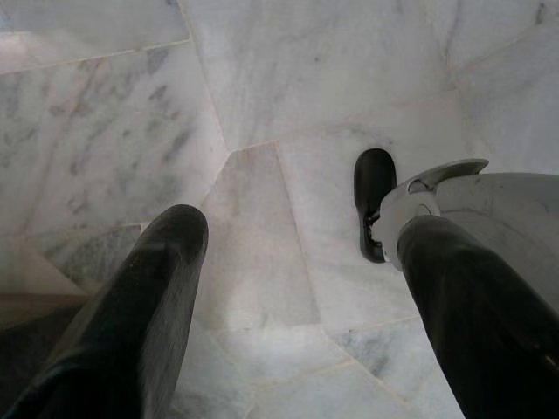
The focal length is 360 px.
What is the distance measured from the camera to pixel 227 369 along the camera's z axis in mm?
689

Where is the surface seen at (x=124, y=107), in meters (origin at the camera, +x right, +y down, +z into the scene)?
(-0.299, -0.193, 0.657)

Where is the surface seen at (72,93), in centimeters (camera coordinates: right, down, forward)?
(-40.2, -22.2, 66.4)

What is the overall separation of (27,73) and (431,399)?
0.969m

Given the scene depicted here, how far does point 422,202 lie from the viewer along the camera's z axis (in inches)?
10.31

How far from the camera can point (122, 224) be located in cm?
68.2

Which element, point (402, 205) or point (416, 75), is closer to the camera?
point (402, 205)

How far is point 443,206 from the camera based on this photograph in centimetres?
23.7

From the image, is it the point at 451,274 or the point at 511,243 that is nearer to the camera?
the point at 451,274

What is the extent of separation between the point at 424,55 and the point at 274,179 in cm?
32.7

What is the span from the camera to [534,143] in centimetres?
58.6

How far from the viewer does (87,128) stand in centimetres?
66.9

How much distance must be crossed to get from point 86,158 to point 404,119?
593mm

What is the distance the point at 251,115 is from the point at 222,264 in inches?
11.05

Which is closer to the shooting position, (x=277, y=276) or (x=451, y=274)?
(x=451, y=274)

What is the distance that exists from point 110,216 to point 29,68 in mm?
319

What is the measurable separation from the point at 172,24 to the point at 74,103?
9.41 inches

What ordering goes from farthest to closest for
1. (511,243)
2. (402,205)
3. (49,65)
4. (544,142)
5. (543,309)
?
(49,65) → (544,142) → (402,205) → (511,243) → (543,309)

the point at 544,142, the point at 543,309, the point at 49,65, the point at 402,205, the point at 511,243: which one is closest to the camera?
the point at 543,309

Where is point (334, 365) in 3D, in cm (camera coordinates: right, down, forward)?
(9.3, 28.7, 66.2)

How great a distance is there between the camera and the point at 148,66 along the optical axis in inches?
25.28

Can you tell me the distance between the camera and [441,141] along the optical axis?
602 millimetres

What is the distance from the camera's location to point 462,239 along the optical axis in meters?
0.081
